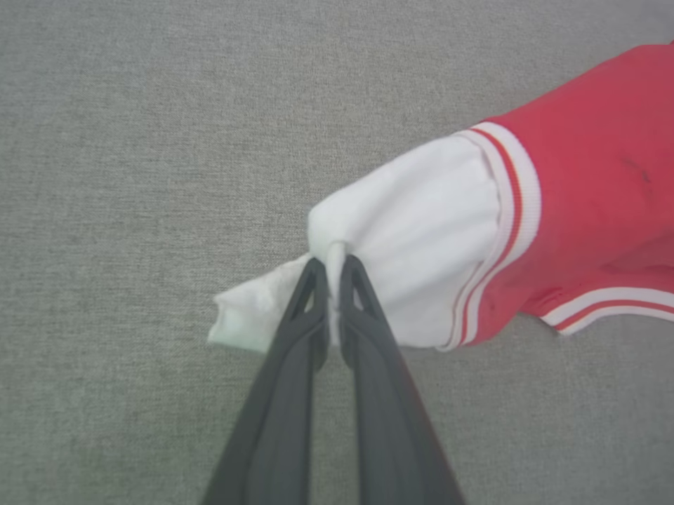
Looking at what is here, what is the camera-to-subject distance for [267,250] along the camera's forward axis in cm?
16.0

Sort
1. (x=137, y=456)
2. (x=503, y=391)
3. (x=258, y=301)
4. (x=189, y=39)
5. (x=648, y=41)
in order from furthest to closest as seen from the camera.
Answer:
(x=648, y=41) > (x=189, y=39) > (x=503, y=391) > (x=137, y=456) > (x=258, y=301)

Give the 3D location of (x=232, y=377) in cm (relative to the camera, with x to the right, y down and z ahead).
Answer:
(-4.4, 5.2, 14.5)

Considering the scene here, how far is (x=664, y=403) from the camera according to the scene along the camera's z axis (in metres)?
0.173

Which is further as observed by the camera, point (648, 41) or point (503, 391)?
point (648, 41)

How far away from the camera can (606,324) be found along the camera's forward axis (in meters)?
0.177

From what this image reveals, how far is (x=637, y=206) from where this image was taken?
0.137 meters

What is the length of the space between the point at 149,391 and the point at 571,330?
197 millimetres

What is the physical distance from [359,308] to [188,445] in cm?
10.2

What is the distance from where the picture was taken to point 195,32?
0.200 meters

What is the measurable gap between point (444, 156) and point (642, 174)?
0.336ft

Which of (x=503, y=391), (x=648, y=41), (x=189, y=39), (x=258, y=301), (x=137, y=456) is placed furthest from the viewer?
(x=648, y=41)

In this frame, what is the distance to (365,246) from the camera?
0.109 m

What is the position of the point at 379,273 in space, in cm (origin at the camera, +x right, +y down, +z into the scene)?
(1.3, 0.7, 11.0)

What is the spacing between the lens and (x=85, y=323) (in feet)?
0.467

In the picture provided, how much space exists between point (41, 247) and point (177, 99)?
0.096 meters

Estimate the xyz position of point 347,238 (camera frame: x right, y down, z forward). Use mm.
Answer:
(3, -4, 103)

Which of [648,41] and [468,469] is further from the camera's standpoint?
[648,41]

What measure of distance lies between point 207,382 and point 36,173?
12.7 cm

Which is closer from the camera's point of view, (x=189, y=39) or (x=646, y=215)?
(x=646, y=215)

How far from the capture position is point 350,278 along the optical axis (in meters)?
0.091

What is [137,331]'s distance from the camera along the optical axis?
0.144 meters

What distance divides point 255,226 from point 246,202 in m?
0.013
